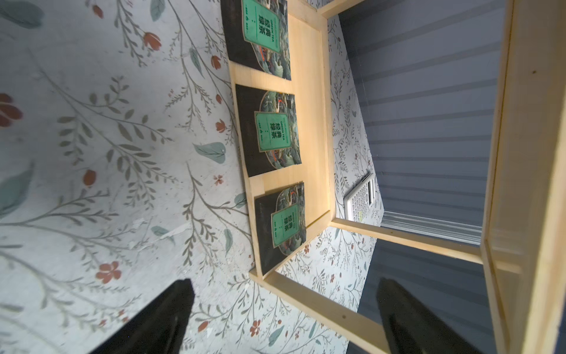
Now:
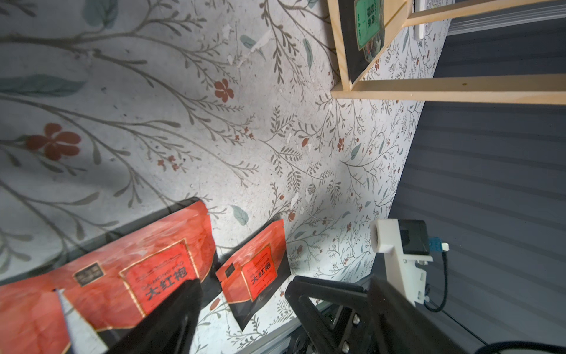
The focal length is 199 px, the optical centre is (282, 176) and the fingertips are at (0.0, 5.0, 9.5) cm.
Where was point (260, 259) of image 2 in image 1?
out of view
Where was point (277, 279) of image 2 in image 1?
out of view
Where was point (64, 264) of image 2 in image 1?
out of view
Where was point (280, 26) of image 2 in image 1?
[201, 220]
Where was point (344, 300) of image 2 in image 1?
out of view
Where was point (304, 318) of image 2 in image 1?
out of view
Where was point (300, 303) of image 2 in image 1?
out of view
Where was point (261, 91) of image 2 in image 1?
[159, 272]
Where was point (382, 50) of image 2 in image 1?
[307, 241]
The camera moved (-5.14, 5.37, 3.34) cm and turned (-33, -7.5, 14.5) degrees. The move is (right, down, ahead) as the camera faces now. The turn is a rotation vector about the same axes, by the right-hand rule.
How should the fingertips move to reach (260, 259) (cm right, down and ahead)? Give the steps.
Match in image 1: out of view, so can't triangulate
Depth ≈ 19.9 cm
Right of the camera ≈ -2.2 cm
Down from the camera ≈ 7.8 cm
From the fingertips = (right, down, depth) - fingertips = (-2.2, 7.8, 19.9) - (0.0, 5.0, 9.5) = (-2.2, 2.8, 10.4) cm
Between the fingers? no
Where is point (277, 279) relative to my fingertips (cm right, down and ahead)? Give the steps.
Match in image 1: out of view, so can't triangulate
Depth ≈ 23.1 cm
Right of the camera ≈ -0.6 cm
Down from the camera ≈ 11.2 cm
From the fingertips = (right, down, depth) - fingertips = (-0.6, 11.2, 23.1) - (0.0, 5.0, 9.5) = (-0.6, 6.2, 13.6) cm
Between the fingers? no
